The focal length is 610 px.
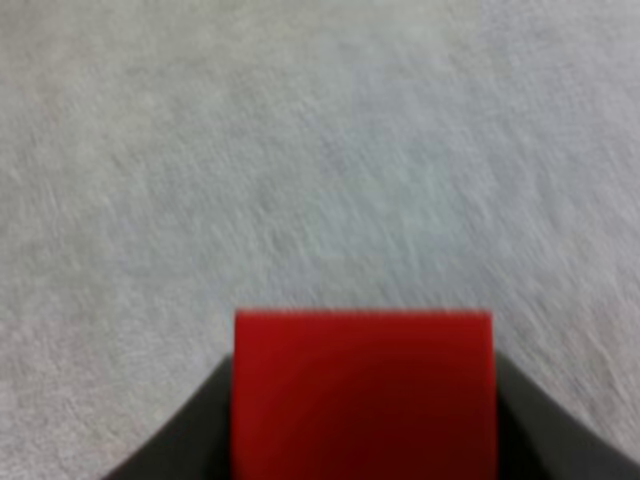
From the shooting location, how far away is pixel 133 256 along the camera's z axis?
0.751 ft

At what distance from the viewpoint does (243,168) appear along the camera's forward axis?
24.2cm

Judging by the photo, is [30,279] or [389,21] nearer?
[30,279]

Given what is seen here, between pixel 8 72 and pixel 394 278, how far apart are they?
0.176m

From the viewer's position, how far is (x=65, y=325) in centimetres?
22.1

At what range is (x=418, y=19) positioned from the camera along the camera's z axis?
0.266 meters

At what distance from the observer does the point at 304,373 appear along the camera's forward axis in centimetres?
10.4

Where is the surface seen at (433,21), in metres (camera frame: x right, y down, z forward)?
(0.046, -0.099, 0.266)

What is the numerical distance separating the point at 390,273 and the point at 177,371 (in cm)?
8.7

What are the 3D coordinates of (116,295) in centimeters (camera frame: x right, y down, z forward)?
(-7.7, 1.7, 22.5)

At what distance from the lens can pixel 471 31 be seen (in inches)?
10.52

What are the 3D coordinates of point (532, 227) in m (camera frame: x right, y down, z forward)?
(0.083, -0.009, 0.246)

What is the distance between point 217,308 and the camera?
225 millimetres

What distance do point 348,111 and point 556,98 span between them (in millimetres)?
90

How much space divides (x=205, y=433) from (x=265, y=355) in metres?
0.018

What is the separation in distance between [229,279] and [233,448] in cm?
13.1

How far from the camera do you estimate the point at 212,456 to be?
8.7cm

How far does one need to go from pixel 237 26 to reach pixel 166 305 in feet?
0.405

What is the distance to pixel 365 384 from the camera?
0.104 meters

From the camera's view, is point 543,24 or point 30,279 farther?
point 543,24

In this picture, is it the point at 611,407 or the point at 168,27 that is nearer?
the point at 611,407
